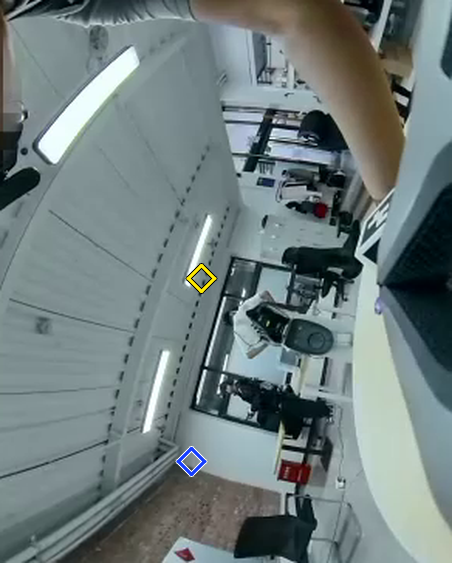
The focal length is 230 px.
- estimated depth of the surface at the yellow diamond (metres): 5.19
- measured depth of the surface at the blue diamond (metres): 4.09
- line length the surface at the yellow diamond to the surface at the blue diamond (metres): 3.86
